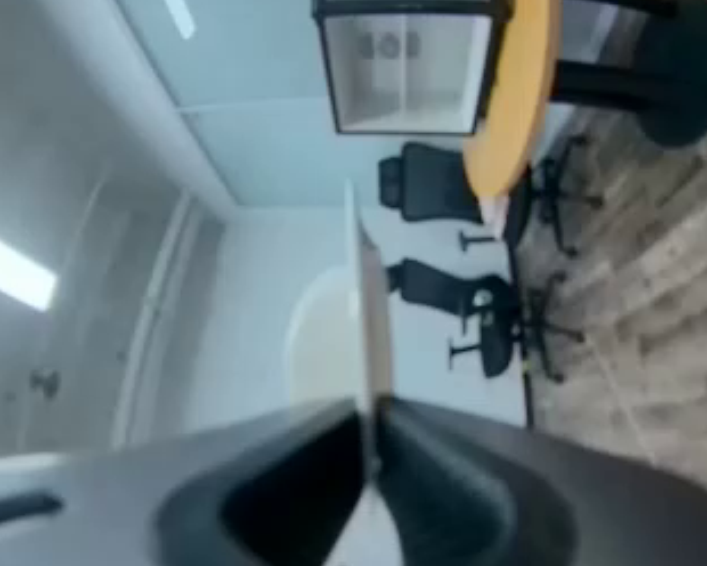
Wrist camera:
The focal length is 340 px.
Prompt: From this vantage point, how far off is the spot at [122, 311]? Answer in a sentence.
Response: The distance from the camera to the spot at [122, 311] comes out to 2.57 metres.

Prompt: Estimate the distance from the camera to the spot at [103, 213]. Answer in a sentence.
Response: The spot at [103, 213] has a depth from the camera of 2.43 metres.

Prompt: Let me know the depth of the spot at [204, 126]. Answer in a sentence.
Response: The range from the camera to the spot at [204, 126] is 1.93 metres.

